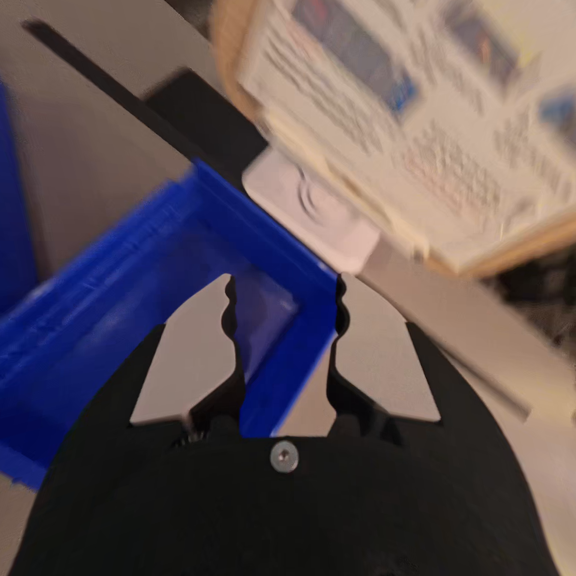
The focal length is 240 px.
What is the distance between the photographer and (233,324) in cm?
11.1

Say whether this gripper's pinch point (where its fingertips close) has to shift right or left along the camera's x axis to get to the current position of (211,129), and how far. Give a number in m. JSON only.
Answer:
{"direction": "left", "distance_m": 0.108}

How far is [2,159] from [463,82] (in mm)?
411

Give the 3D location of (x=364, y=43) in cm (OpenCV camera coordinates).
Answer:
(5.3, -16.9, 16.7)

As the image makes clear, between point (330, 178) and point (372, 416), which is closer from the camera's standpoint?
point (372, 416)

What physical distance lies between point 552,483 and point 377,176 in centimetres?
64.5

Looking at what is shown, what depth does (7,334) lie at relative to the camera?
170 millimetres

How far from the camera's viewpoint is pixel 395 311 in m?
0.098

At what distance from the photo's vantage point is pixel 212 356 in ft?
0.257

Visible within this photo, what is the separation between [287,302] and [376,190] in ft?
0.587

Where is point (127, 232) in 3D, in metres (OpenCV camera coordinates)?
(-0.136, -0.047, 0.204)

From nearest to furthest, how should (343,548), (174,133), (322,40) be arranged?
(343,548), (322,40), (174,133)

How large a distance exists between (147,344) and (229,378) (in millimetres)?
34

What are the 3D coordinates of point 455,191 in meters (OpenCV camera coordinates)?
(0.144, -0.083, 0.208)

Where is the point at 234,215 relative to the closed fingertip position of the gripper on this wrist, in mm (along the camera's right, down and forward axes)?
(-57, -73, 117)

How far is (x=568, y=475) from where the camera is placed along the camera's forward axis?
48.4 centimetres

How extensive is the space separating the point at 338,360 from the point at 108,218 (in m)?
0.324

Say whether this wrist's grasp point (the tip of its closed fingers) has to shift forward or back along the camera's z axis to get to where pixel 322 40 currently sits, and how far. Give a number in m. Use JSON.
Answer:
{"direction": "forward", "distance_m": 0.027}

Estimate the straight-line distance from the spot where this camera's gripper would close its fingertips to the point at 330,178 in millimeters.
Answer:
131

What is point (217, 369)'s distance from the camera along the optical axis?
7.4cm

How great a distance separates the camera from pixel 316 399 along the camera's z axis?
1.071 ft

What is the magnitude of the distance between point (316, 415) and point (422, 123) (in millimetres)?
333

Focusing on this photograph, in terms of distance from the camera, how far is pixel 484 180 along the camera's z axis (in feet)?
0.642

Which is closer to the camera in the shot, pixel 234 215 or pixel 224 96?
pixel 234 215

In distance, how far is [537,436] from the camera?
0.449 metres

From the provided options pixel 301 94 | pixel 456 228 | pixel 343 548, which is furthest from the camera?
pixel 456 228
